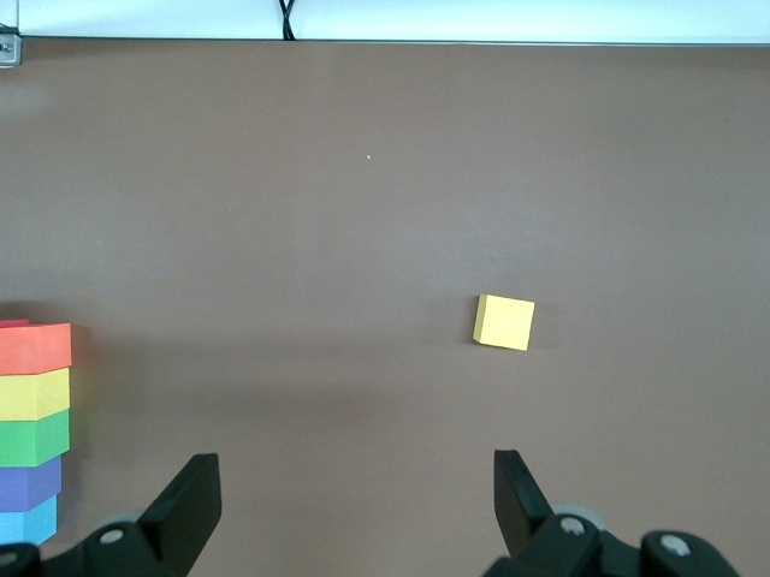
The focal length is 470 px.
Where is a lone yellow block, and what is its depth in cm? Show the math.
Pixel: (504, 322)
Edges: (476, 317), (530, 327)
Size in the image = sqrt((530 - 476)**2 + (327 - 317)**2) = 55 px
True size ~ 6.9 cm
Distance = focal length * true size / size in the image = 470 * 6.9 / 55 = 59.0 cm
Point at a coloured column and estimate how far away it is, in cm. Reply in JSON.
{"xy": [35, 421], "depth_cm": 60.4}
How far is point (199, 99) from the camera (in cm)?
65.7
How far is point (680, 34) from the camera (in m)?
0.63
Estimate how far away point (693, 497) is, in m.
0.64
